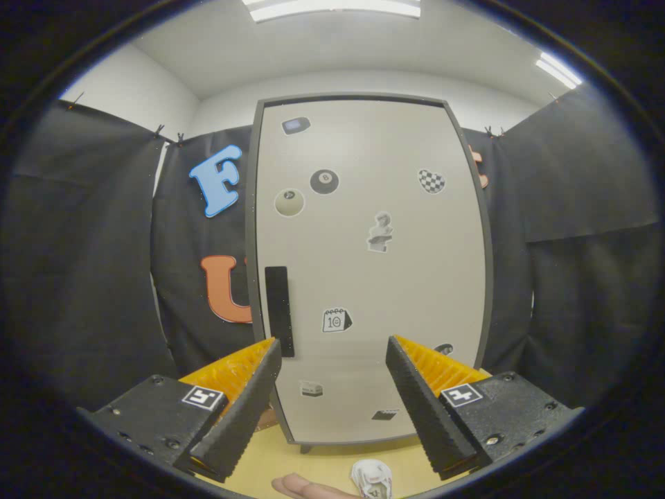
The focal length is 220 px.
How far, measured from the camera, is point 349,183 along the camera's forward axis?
1.116 ft

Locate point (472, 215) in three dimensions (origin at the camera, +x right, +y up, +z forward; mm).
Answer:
(240, 68, 324)

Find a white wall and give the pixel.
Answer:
(133,93)

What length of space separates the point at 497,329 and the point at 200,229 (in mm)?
1570

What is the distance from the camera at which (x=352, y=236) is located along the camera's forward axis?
1.093 feet

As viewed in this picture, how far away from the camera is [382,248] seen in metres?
0.33

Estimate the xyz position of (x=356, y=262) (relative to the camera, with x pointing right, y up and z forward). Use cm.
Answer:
(3.5, -2.2, 33.0)

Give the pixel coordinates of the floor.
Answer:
(327, 465)

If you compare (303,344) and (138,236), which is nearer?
(303,344)

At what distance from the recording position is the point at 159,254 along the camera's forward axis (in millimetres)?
859

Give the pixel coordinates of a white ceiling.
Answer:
(320, 48)

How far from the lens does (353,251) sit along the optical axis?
33.1 centimetres

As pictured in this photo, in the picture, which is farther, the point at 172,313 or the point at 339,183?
the point at 172,313

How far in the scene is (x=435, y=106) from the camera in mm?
341

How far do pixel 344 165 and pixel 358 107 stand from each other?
166 mm

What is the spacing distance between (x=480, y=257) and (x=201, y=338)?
1.04 metres

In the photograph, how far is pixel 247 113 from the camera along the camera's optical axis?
122.7 centimetres

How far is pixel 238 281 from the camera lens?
0.84 metres

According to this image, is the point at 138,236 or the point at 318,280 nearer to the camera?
the point at 318,280

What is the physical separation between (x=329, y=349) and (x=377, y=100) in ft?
1.78
